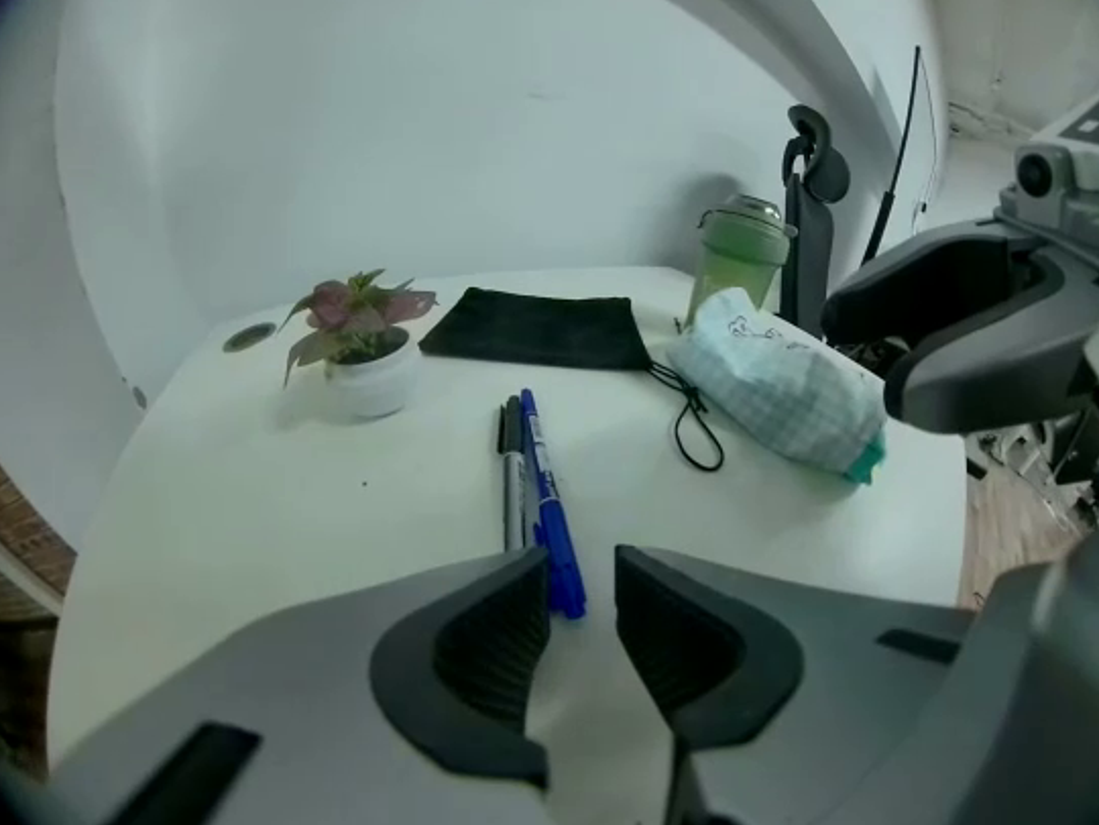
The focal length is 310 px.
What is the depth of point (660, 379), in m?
0.245
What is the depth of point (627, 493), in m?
0.154
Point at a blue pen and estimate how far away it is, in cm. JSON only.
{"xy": [550, 532], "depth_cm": 12.2}
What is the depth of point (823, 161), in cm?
41.1
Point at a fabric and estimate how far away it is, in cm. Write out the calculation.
Pixel: (491, 326)
Edges: (440, 322), (637, 335)
Size in the image = sqrt((637 - 440)^2 + (335 - 322)^2) = 197 px
Real size: about 19.0 cm
Distance from the camera = focal length * real size / size in the image = 310 * 19.0 / 197 = 29.9 cm
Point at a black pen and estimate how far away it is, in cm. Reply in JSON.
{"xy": [509, 424], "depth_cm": 17.2}
